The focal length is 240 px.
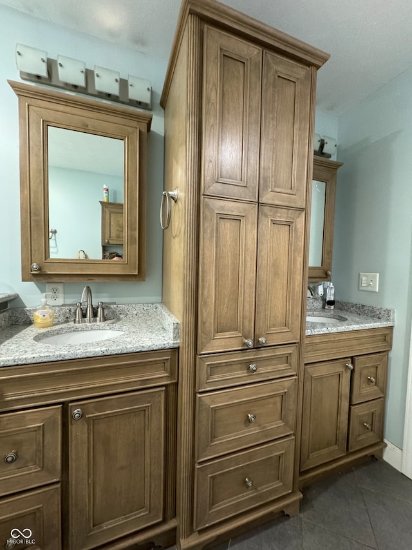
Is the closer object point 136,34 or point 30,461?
point 30,461

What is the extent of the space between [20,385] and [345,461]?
1898 millimetres

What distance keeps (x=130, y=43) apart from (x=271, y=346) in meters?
1.92

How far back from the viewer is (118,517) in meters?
1.06

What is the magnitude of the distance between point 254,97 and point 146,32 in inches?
34.0

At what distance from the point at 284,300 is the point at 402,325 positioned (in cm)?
107

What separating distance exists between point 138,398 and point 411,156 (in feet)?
7.26

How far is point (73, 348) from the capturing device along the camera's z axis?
975mm

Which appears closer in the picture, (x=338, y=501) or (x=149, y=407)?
(x=149, y=407)

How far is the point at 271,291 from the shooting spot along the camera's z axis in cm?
119

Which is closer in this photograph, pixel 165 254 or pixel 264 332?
pixel 264 332

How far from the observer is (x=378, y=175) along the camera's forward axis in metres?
1.83

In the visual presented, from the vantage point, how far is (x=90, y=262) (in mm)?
1405

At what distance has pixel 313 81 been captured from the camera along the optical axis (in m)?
1.23

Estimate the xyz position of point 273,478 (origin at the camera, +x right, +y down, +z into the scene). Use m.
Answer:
(0.35, 1.06, 1.26)

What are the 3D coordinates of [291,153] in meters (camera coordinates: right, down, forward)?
(0.42, -0.60, 1.20)

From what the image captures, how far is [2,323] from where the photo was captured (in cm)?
121

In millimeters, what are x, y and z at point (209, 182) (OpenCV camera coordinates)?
(15, -391, 1031)

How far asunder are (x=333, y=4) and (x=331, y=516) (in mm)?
2692

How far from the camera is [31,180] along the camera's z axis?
1276 millimetres

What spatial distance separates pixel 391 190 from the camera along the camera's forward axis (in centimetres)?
174
